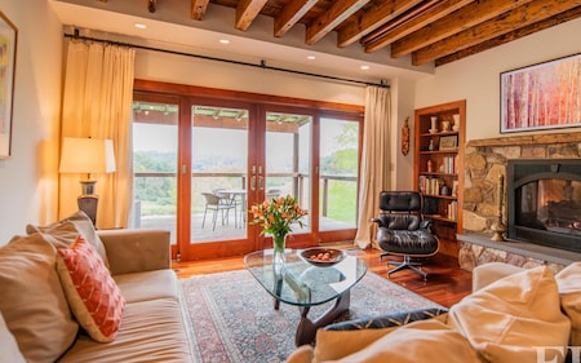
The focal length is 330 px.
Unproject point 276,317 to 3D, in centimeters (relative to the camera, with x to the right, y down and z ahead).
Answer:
(-9, 104, 251)

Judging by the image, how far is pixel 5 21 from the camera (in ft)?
6.84

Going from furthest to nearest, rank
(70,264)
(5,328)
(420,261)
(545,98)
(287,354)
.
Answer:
1. (420,261)
2. (545,98)
3. (287,354)
4. (70,264)
5. (5,328)

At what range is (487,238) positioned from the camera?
3421 millimetres

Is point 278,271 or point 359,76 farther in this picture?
point 359,76

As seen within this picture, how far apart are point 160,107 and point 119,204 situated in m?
1.18

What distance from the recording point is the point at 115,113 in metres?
3.59

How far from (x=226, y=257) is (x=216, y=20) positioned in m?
2.73

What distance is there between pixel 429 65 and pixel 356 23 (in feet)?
4.88

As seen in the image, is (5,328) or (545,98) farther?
(545,98)

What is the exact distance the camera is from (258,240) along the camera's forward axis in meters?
4.42

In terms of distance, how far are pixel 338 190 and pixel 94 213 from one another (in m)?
3.03

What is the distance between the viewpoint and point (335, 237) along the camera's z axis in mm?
4844

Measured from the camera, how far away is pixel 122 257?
235 centimetres

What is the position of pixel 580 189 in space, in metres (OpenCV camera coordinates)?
(2.81, 0.07, 2.87)

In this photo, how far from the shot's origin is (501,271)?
151 cm

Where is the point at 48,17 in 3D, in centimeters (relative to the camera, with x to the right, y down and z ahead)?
(-200, -138, 303)

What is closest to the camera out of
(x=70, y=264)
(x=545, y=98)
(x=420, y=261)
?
(x=70, y=264)

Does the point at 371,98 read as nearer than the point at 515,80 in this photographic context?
No

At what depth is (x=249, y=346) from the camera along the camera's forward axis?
2.14 metres

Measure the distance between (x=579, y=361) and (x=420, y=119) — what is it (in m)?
4.40

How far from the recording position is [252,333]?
2295mm

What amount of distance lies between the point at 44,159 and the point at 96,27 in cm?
146
